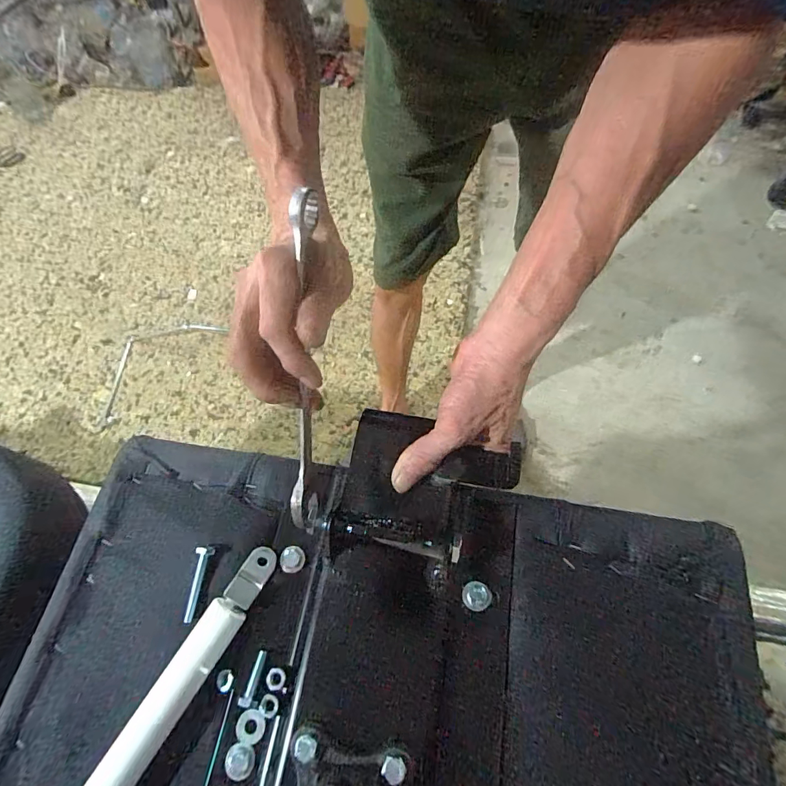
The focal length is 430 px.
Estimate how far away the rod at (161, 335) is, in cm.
122.6
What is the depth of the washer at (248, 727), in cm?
28.3
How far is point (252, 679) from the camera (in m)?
0.290
